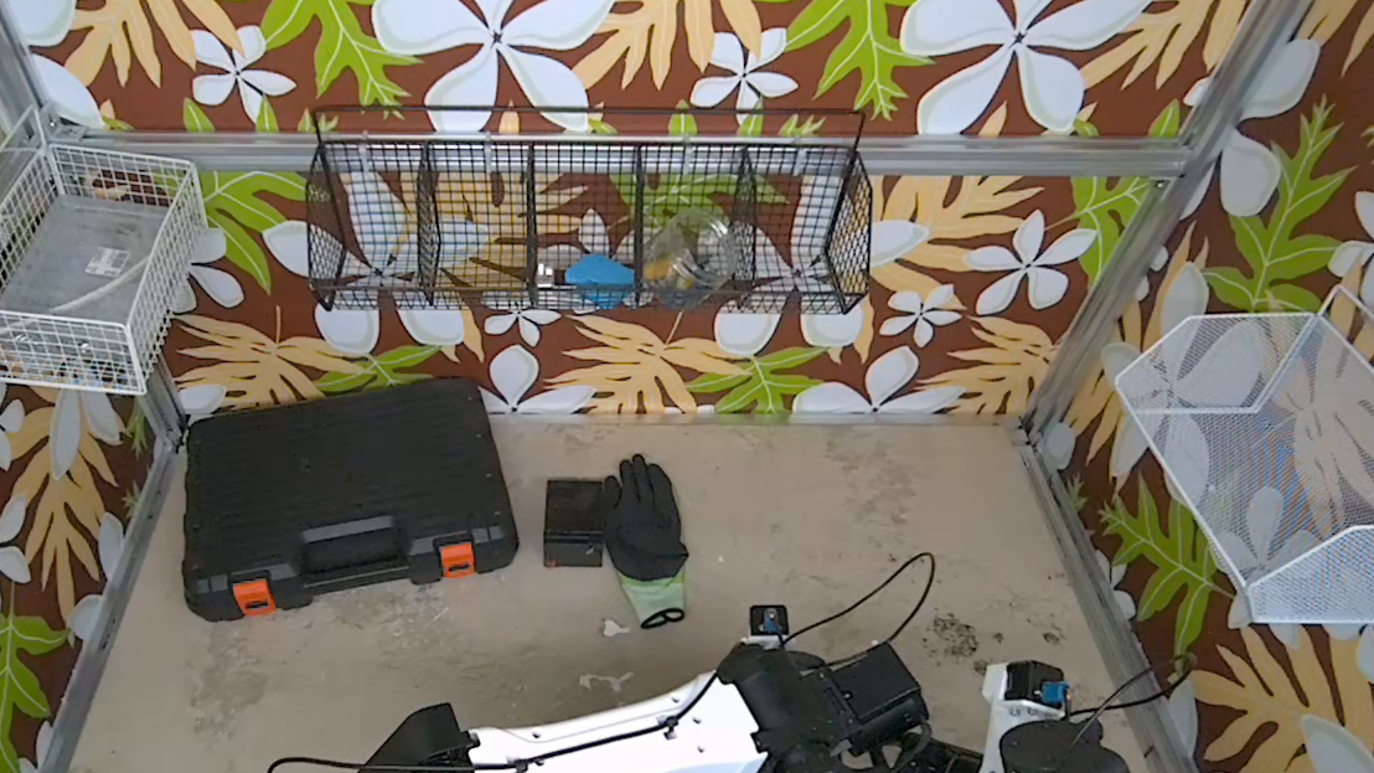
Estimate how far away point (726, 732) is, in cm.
54.5
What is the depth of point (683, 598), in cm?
103.8
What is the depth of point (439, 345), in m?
1.17
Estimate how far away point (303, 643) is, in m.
1.01
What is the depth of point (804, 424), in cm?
124.3
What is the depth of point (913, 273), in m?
1.09
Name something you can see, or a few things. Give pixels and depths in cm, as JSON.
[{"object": "blue object in basket", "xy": [607, 283], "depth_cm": 95.4}, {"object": "small black box", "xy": [577, 516], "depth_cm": 109.3}, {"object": "black plastic tool case", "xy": [357, 488], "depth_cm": 108.5}, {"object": "black wire basket", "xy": [428, 211], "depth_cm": 98.5}]
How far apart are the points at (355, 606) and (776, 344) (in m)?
0.62
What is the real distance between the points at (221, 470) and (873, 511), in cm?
79.8
